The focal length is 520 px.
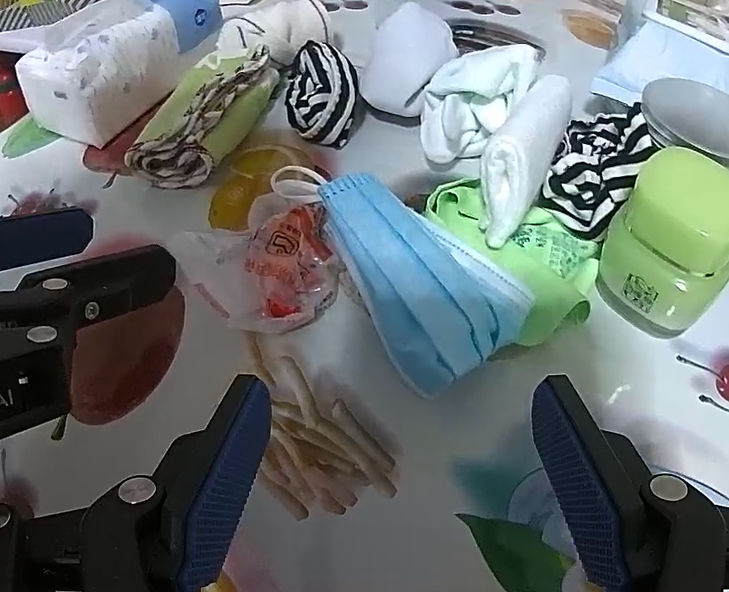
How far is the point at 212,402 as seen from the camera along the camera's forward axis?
188 mm

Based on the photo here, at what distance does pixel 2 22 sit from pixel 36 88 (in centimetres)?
46.4

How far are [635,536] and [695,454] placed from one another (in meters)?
0.124

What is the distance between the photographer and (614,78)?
255 millimetres

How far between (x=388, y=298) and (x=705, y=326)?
0.142 m

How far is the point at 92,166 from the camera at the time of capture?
0.962 feet

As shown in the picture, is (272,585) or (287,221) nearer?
(272,585)

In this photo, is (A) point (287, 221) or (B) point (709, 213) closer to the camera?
(B) point (709, 213)

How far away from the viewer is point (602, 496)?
0.075 meters

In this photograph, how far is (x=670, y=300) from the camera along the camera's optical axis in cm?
17.0

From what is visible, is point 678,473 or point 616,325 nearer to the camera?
point 678,473

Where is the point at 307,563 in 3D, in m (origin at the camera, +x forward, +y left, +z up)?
(0.150, 0.019, -0.085)

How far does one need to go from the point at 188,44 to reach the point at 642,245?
32.3 centimetres

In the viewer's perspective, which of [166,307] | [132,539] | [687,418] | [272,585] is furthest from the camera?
[166,307]

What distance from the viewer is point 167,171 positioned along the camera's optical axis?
0.262 meters

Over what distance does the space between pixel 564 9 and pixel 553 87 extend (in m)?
0.270

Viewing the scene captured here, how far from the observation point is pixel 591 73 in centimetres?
32.8

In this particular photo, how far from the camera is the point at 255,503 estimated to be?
163 millimetres

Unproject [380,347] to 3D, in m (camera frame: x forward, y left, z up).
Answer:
(0.199, -0.006, -0.020)

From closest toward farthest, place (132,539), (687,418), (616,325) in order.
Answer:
(132,539) < (687,418) < (616,325)

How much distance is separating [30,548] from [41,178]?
302 mm

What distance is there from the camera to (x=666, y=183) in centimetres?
16.2

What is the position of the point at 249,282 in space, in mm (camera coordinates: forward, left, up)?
(205, 46, 5)
